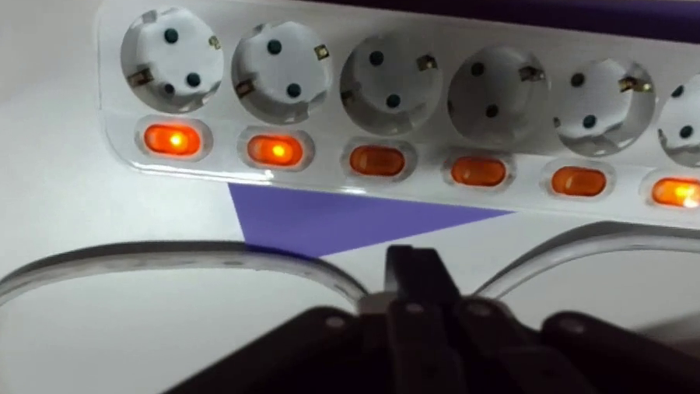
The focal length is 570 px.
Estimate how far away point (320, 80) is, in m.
0.235
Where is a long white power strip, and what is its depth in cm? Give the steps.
Position in the image: (300, 95)
Edges: (444, 203), (464, 19)
Size in pixels = √((464 - 444)² + (203 - 19)²) = 185 px
Physical size ≈ 7.3 cm
Depth = focal length · physical size / size in pixels = 570 · 7.3 / 185 = 22.5 cm
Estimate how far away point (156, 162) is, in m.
0.234
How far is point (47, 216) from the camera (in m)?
0.281
